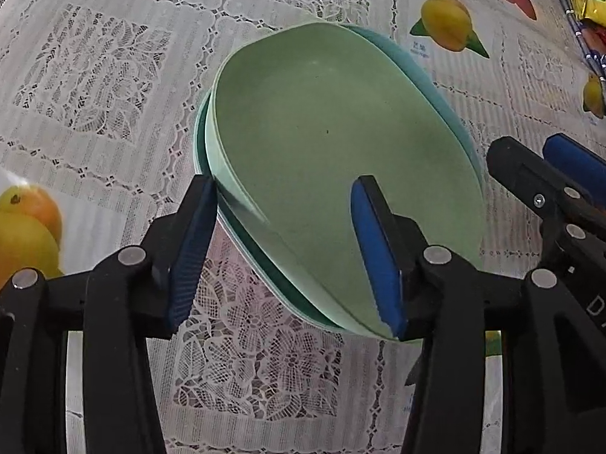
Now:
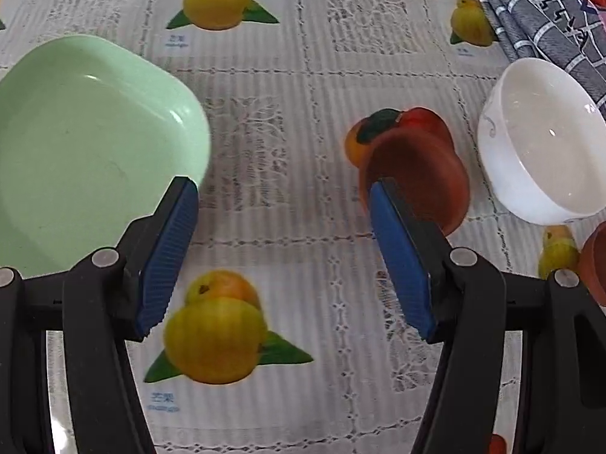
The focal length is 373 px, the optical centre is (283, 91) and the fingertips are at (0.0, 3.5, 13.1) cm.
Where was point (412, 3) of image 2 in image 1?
[565, 69]
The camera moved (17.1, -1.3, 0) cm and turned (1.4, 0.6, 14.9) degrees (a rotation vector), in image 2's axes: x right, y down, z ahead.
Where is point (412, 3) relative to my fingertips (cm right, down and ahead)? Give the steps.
Same point in image 1: (565, 69)
Lens distortion: too large to triangulate
Estimated depth ≈ 32.9 cm
Right of the camera ≈ 12.1 cm
Down from the camera ≈ -8.2 cm
Offset = (right, down, depth) − fingertips = (12.1, -8.2, 32.9) − (0.0, 3.5, 13.1) = (12.1, -11.7, 19.8) cm
If I closed now, would that point be between the fingertips? no
